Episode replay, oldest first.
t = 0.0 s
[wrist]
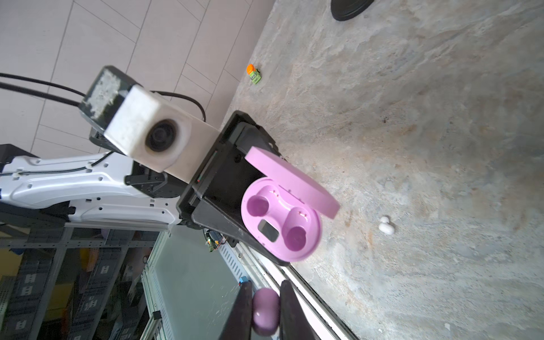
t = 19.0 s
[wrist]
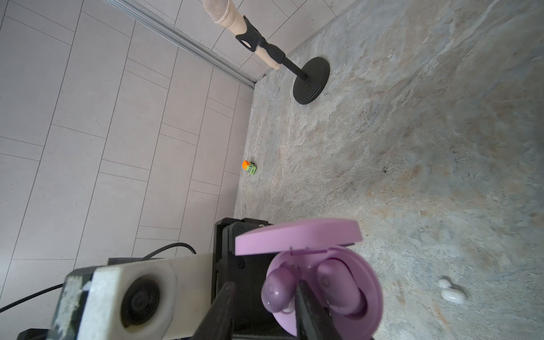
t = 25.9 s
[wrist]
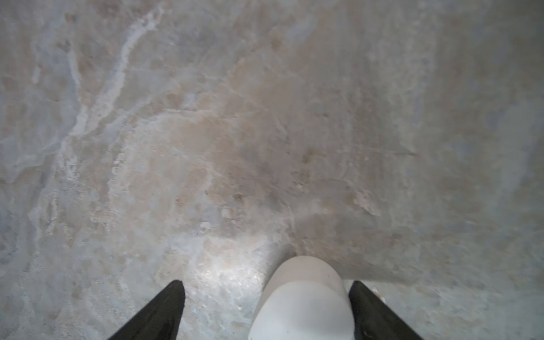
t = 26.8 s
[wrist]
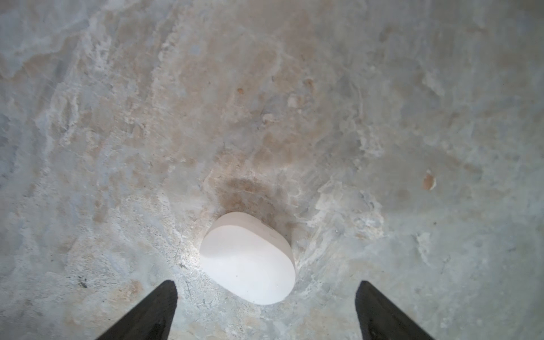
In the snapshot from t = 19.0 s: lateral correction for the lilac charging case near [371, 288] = right
